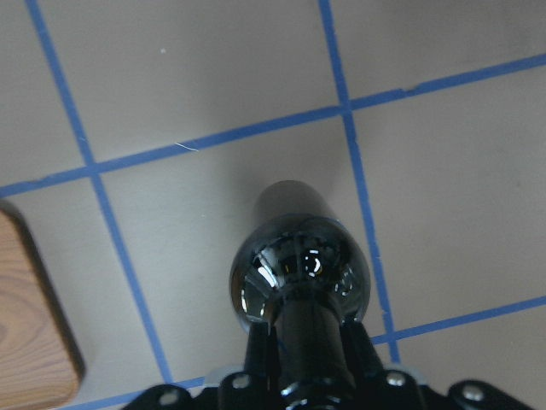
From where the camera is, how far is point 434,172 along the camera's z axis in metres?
0.385

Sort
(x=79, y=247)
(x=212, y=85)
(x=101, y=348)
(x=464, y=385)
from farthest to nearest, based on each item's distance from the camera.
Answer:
(x=101, y=348) → (x=79, y=247) → (x=212, y=85) → (x=464, y=385)

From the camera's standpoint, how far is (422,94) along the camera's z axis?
36.8 centimetres

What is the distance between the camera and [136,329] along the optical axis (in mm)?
407

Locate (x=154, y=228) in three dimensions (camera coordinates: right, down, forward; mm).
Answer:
(-117, 21, 385)

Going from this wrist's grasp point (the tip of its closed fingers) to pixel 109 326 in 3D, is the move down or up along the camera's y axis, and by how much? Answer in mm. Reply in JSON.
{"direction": "down", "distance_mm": 66}

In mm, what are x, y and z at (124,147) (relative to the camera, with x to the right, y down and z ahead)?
(-139, -55, 366)

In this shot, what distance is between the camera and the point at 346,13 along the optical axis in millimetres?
349

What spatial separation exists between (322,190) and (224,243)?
109 millimetres

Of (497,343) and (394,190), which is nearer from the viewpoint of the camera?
(394,190)

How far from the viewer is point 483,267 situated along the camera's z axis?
0.409m

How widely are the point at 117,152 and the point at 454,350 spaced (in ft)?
1.324

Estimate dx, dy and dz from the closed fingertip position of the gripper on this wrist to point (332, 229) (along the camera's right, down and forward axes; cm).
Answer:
(1.6, -4.6, 3.9)

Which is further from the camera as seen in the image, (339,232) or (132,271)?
(132,271)

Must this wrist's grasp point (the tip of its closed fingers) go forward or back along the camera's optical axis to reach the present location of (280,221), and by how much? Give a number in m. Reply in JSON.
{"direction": "forward", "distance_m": 0.047}

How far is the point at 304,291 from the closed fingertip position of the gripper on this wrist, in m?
0.023

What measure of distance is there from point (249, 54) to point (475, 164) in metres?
0.240

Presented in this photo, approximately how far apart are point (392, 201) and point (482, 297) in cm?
14.7

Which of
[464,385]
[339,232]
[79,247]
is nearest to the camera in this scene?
[464,385]

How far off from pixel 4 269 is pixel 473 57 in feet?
1.606

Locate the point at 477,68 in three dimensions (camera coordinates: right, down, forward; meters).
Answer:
(0.187, -0.127, 0.365)

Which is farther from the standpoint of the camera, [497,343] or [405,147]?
[497,343]

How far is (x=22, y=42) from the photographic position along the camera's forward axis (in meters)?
0.342

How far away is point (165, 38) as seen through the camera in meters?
0.347

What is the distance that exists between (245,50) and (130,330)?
298mm

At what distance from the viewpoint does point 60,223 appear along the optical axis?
37.9 centimetres

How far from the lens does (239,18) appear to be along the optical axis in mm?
346
